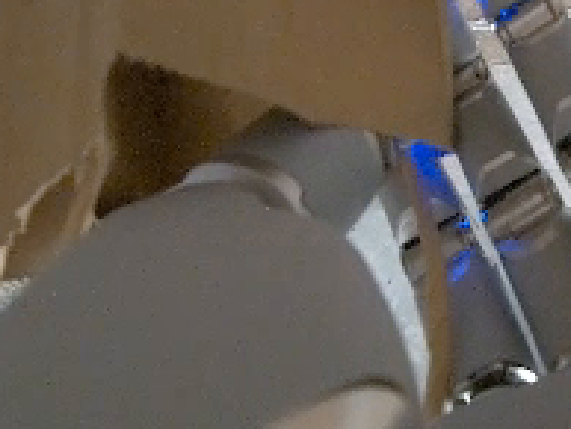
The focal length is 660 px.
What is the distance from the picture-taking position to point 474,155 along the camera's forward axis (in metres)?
0.116

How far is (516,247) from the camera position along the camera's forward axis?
10.6 cm

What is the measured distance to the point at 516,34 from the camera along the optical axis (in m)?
0.114

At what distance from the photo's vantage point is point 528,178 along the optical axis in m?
0.109

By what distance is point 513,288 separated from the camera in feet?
0.349

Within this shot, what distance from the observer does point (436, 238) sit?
120 mm

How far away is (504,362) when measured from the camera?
0.104 m
